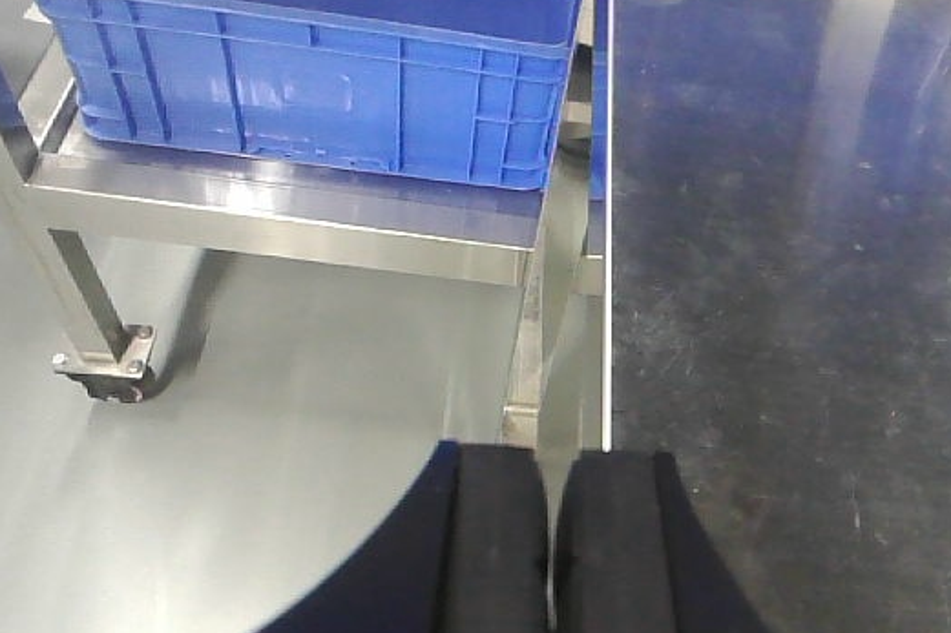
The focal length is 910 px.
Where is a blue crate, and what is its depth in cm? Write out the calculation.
Pixel: (384, 42)
Edges: (66, 51), (570, 51)
Size in pixels = 570 - 66 = 504 px
True size ≈ 39.8 cm
Distance from the camera = focal length × true size / size in pixels = 910 × 39.8 / 504 = 71.9 cm
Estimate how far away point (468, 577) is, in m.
0.094
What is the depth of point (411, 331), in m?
1.238
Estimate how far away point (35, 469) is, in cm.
106.5
